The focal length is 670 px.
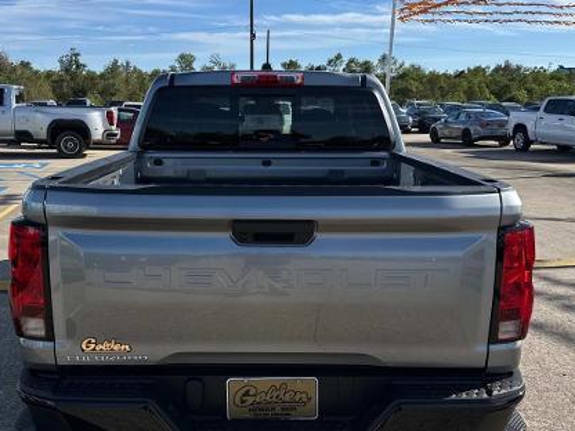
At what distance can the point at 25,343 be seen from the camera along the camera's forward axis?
2507mm

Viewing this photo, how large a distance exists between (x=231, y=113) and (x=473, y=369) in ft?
8.15

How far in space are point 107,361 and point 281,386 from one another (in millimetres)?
665

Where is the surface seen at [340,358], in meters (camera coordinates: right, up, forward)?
(0.20, -0.54, 2.52)

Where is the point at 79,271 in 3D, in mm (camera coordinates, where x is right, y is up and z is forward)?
(-750, -202, 2385)

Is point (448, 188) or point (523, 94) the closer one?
point (448, 188)

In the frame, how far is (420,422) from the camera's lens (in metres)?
2.47

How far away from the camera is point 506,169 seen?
19.0 m

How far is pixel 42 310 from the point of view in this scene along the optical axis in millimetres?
2452

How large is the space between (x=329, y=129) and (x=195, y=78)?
94 centimetres

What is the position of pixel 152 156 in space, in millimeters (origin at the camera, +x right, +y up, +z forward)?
(-882, 383, 4370)

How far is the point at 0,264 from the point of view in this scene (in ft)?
23.7

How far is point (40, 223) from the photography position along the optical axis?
239 cm

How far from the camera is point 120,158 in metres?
4.09

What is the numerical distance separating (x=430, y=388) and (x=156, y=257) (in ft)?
3.72

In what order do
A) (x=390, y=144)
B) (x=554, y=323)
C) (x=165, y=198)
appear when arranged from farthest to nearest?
(x=554, y=323) > (x=390, y=144) > (x=165, y=198)

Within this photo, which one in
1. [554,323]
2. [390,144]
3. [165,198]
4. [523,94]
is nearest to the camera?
[165,198]

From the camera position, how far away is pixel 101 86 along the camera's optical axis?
7074 cm

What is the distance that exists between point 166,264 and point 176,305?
16cm

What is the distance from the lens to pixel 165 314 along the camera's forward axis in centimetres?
241

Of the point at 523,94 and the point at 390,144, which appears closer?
the point at 390,144

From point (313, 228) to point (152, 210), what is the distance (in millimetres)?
573

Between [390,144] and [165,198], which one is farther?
[390,144]
